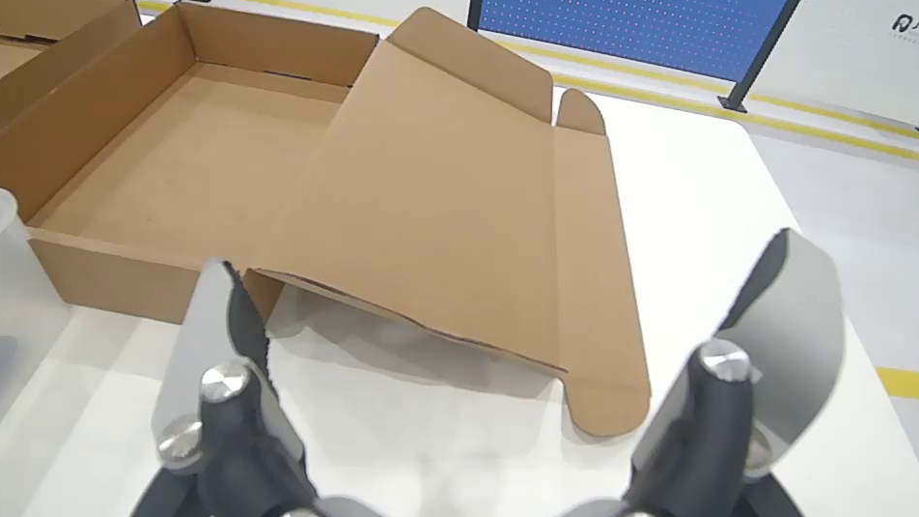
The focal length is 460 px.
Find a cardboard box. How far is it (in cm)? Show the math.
Pixel: (404, 176)
Edges: (38, 102), (625, 251)
Apparent size = sqrt((625 - 38)**2 + (251 - 102)**2) = 606 px
Physical size ~ 48.3 cm
Depth = focal length * physical size / apparent size = 460 * 48.3 / 606 = 36.7 cm
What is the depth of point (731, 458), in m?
0.069
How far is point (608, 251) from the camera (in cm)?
39.7
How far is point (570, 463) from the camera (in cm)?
27.7
